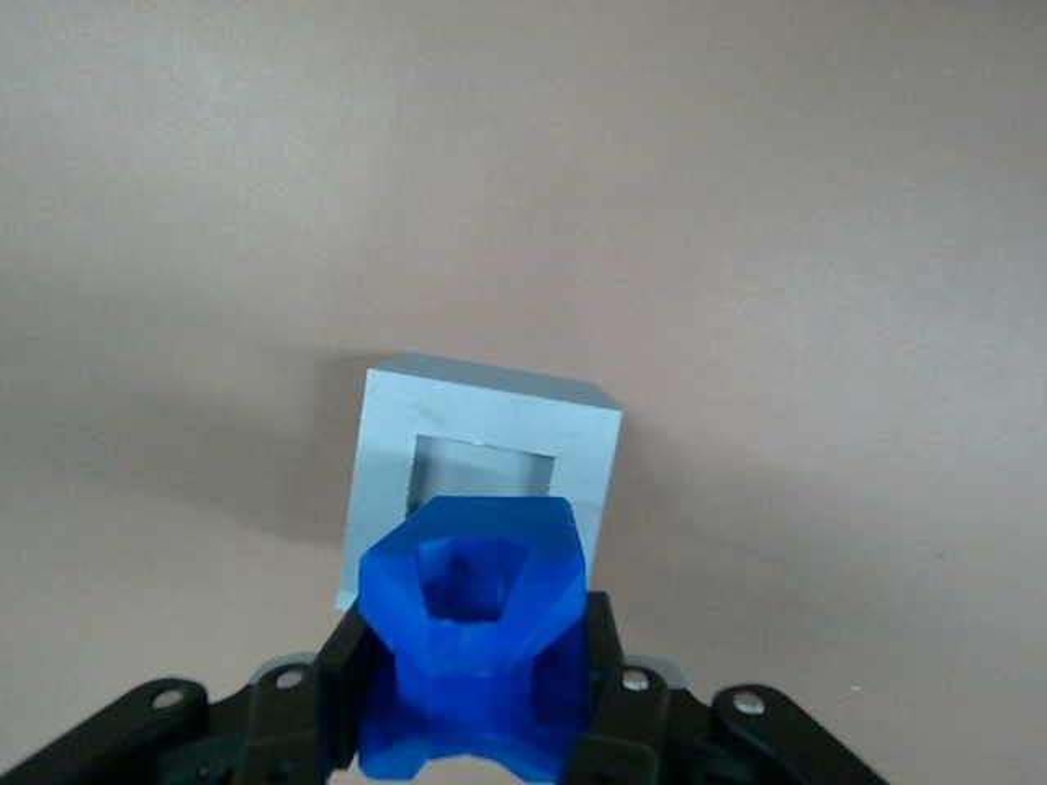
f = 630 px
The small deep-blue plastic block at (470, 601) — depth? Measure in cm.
roughly 13.8 centimetres
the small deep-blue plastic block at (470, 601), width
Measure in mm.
roughly 41 millimetres
